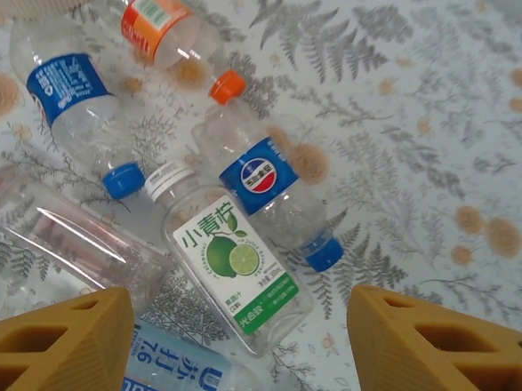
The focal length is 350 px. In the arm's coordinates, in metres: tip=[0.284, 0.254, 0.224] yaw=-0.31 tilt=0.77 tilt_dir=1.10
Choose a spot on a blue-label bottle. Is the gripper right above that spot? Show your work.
Blue-label bottle: pixel (266, 185)
Where the gripper would land: (203, 293)
Gap right in the image ≈ 0.045 m
Gap up in the image ≈ 0.079 m
Image right, in the arm's axes = (cos(yaw), sin(yaw)) = (cos(-0.31), sin(-0.31)) = (0.952, -0.305)
Image up, in the arm's axes = (-sin(yaw), cos(yaw)) = (0.305, 0.952)
Move = gap right × image right + gap up × image up = 0.045 × (0.952, -0.305) + 0.079 × (0.305, 0.952) = (0.067, 0.061) m
New position = tip + move = (0.284, 0.254) + (0.067, 0.061) = (0.351, 0.315) m
Distance to move = √(0.067² + 0.061²) = 0.091 m
Lined up (within 0.02 m)? 0.091 ≥ 0.02, so no
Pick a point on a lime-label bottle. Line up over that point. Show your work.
Lime-label bottle: pixel (233, 271)
Where the gripper would land: (203, 293)
Gap right in the image ≈ 0.021 m
Gap up in the image ≈ 0.015 m
Image right, in the arm's axes = (cos(yaw), sin(yaw)) = (cos(-0.31), sin(-0.31)) = (0.952, -0.305)
Image up, in the arm's axes = (-sin(yaw), cos(yaw)) = (0.305, 0.952)
Move = gap right × image right + gap up × image up = 0.021 × (0.952, -0.305) + 0.015 × (0.305, 0.952) = (0.025, 0.008) m
New position = tip + move = (0.284, 0.254) + (0.025, 0.008) = (0.309, 0.262) m
Distance to move = √(0.025² + 0.008²) = 0.026 m
Lined up already (within 0.02 m)? 0.026 ≥ 0.02, so no
